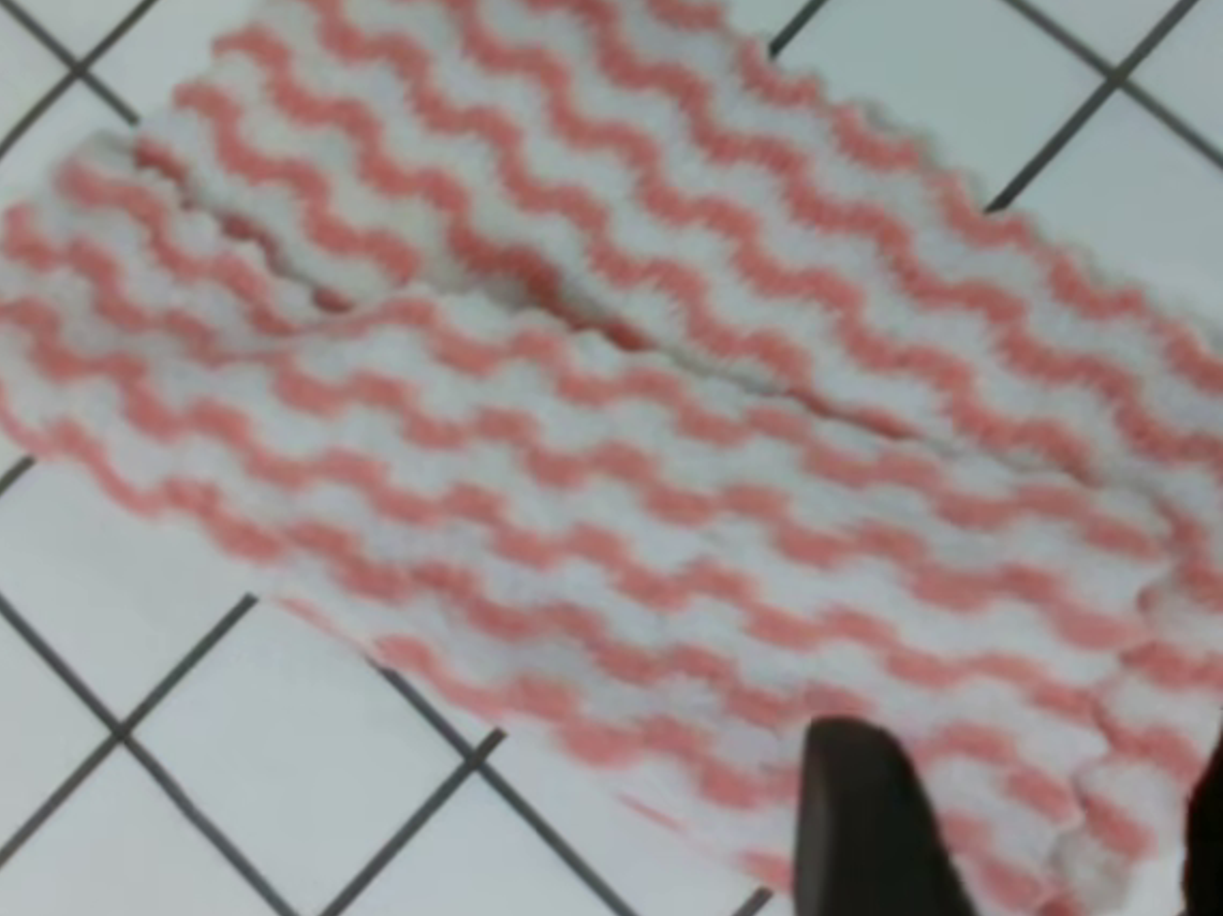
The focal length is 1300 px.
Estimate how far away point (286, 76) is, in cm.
23.3
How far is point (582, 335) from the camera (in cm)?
22.1
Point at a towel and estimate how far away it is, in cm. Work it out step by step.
Pixel: (595, 372)
Opposite edges: (468, 706), (832, 104)
Size in the image = √((832 − 468)² + (706 − 104)²) = 703 px
Physical size ≈ 11.9 cm
Depth = focal length × physical size ÷ size in the image = 1300 × 11.9 ÷ 703 = 22.0 cm
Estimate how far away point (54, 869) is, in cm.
22.0
